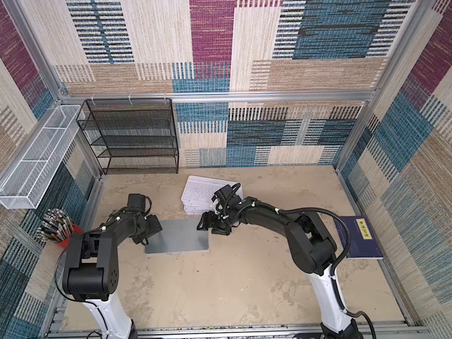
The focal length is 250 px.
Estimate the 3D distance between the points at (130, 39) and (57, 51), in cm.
25.4
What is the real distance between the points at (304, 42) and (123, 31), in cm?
58.4
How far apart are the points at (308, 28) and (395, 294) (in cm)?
95.7
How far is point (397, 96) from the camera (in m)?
0.879
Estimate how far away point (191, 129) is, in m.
1.103
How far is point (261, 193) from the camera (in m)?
1.139
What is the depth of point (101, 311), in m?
0.548
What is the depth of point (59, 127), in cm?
90.9
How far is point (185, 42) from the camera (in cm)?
81.7
